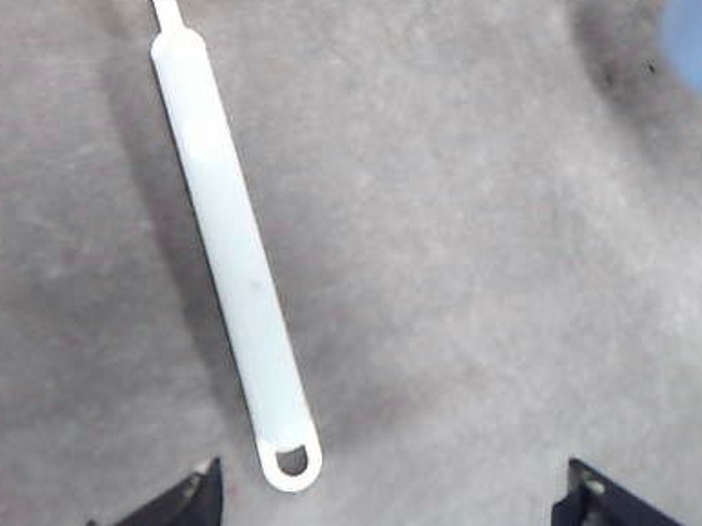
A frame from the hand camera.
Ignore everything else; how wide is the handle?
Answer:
Roughly 0.7 inches.
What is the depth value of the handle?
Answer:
Roughly 10.6 inches.
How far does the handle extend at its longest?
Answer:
Roughly 6.8 inches.
